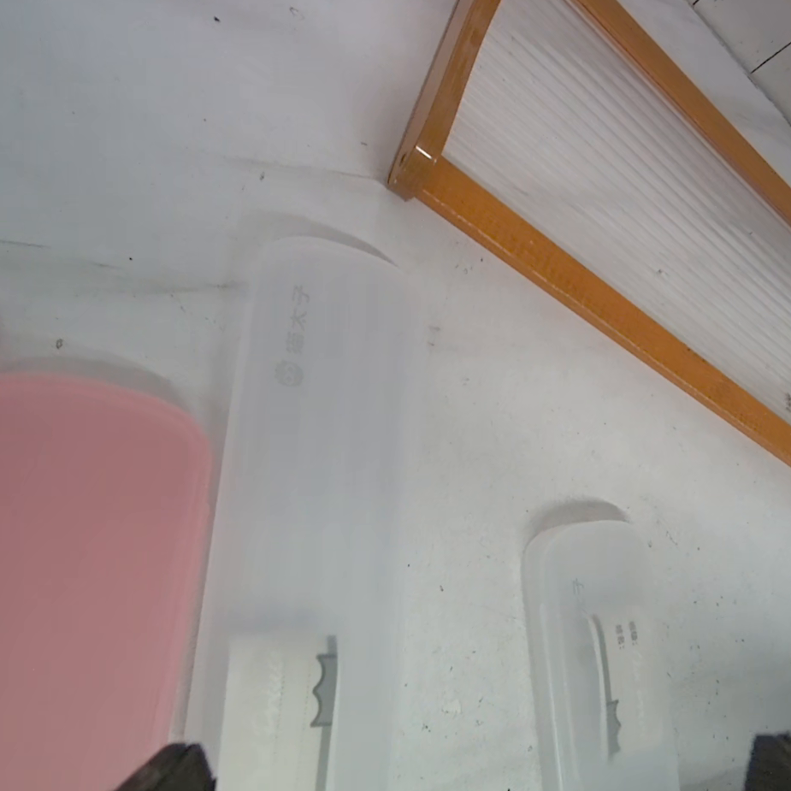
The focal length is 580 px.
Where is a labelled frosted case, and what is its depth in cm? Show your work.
Pixel: (294, 681)
Endpoints: (210, 549), (397, 572)
Size in pixels = sqrt((397 - 210)**2 + (572 - 549)**2) = 188 px
Actual size ~ 7.5 cm
Distance from the camera = focal length * actual size / size in pixels = 580 * 7.5 / 188 = 23.1 cm
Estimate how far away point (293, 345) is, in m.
0.219
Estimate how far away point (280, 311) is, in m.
0.217
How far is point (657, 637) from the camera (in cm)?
32.2
